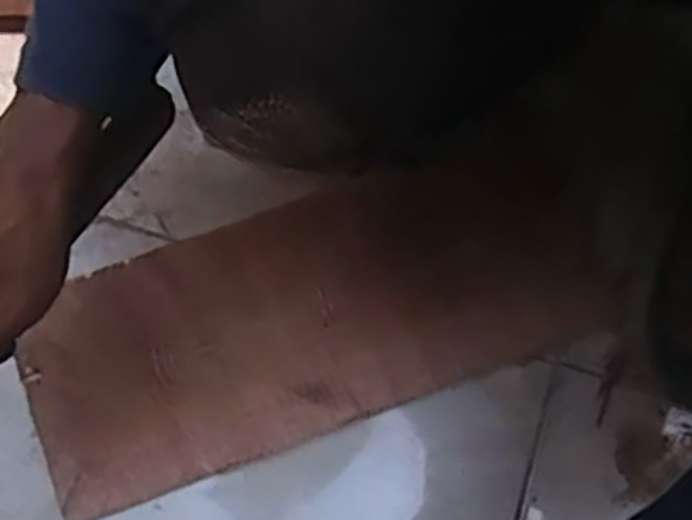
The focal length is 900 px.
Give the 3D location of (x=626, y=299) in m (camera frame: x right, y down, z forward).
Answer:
(0.199, 0.029, 0.649)

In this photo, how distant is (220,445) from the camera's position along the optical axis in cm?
59.2

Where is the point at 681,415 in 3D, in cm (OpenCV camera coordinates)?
(23.3, 10.9, 63.3)

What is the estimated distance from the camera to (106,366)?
598mm

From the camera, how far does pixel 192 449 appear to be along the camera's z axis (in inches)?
23.18

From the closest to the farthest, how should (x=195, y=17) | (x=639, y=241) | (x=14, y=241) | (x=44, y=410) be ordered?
(x=195, y=17) → (x=14, y=241) → (x=44, y=410) → (x=639, y=241)

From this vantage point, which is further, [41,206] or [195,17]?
[41,206]

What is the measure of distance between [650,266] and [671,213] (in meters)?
0.040

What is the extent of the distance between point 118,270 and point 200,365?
0.286 feet

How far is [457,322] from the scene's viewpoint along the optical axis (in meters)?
0.638

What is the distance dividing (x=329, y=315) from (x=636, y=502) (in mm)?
244

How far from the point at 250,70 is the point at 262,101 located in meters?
0.012

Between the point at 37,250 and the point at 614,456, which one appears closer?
the point at 37,250

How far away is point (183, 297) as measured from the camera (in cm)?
61.7

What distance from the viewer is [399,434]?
62.4 centimetres

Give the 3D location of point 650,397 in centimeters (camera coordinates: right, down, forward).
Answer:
(21.3, 9.7, 63.8)

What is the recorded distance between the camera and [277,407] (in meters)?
0.603

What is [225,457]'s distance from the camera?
1.940ft

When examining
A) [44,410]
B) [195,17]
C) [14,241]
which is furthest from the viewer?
[44,410]

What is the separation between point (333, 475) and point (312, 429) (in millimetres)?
37

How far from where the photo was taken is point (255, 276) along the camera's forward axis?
2.066 feet

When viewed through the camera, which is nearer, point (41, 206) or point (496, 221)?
point (41, 206)

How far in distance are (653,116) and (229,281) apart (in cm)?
32.3
